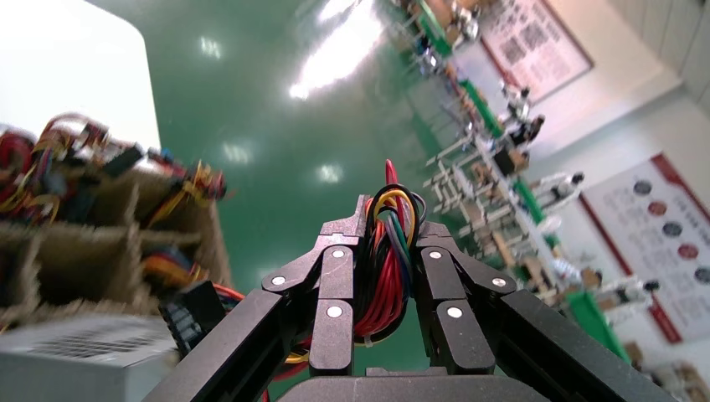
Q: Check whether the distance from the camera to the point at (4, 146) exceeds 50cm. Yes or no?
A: no
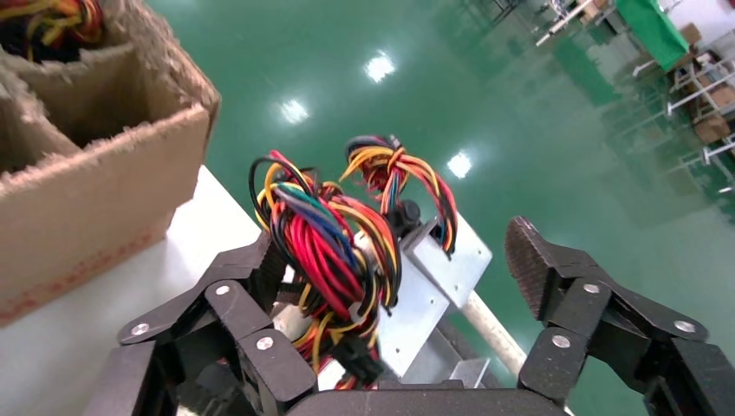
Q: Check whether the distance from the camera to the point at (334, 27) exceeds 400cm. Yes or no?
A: no
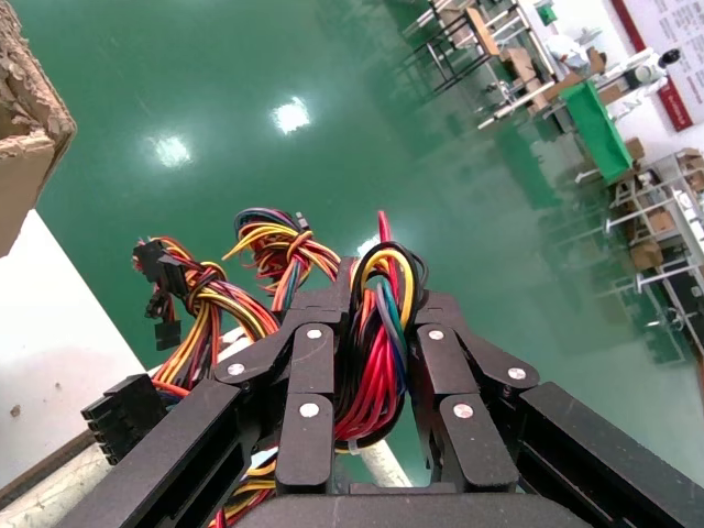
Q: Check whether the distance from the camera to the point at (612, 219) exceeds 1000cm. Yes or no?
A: no
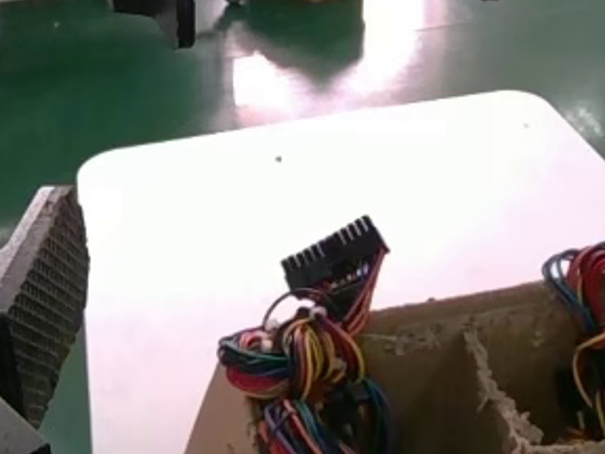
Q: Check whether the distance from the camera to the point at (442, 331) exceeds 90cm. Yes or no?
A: no
